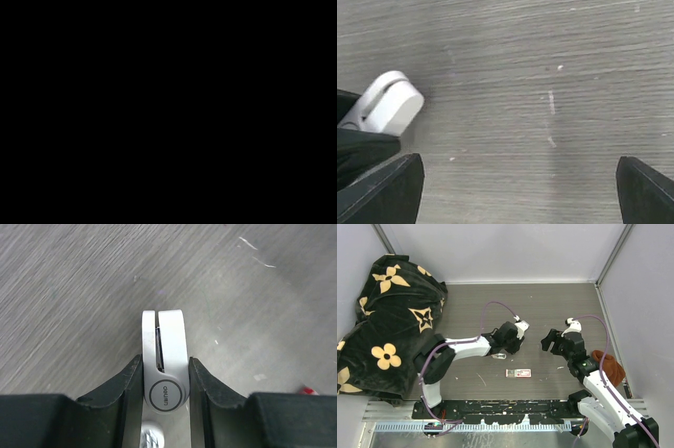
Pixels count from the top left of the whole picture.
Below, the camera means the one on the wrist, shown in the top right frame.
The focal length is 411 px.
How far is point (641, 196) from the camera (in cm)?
12.2
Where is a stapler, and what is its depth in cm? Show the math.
Location: (390, 101)
Edge pixels: (363, 94), (407, 128)
Size in the image = sqrt((407 - 363)**2 + (128 - 94)**2) = 56 px
Real size ~ 3.7 cm
Depth = focal length * real size / size in the image = 411 * 3.7 / 56 = 27.2 cm
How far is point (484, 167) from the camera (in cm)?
29.1
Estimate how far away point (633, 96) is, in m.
0.259
